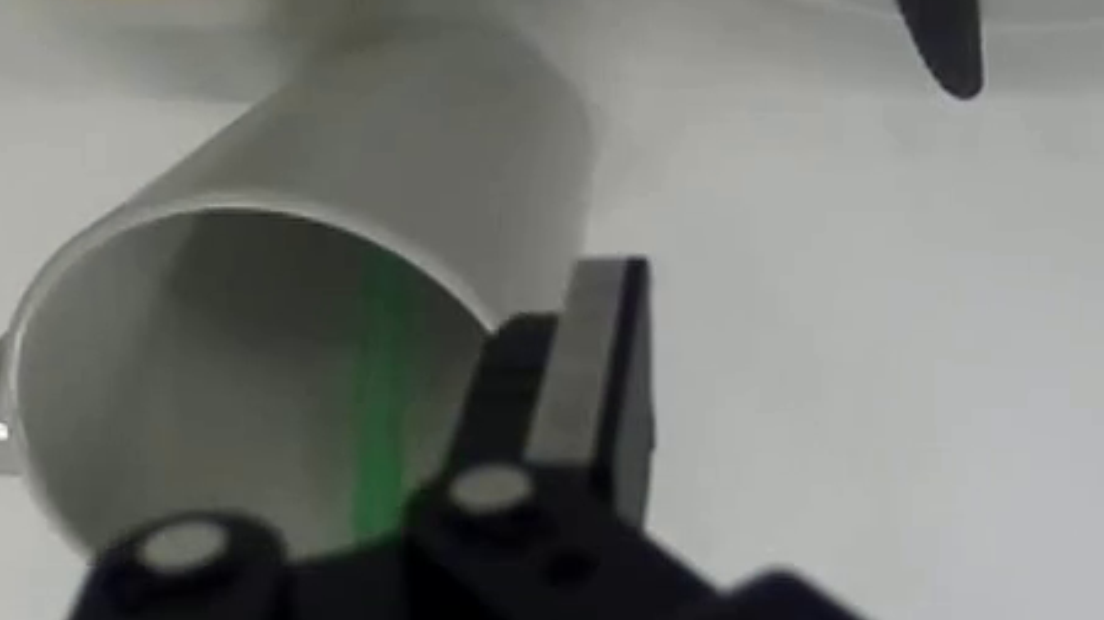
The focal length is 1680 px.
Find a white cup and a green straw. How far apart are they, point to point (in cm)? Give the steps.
White cup: pixel (156, 392), depth ≈ 29.9 cm
Green straw: pixel (394, 375), depth ≈ 31.7 cm
Offset across the image ≈ 3.8 cm
Depth offset = 31.7 − 29.9 = 1.8 cm
Distance = √(offset across the image² + depth offset²) = √(3.8² + 1.8²) = 4.2 cm
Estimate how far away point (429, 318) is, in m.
0.326
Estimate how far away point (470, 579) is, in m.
0.106
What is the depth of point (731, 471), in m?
0.391
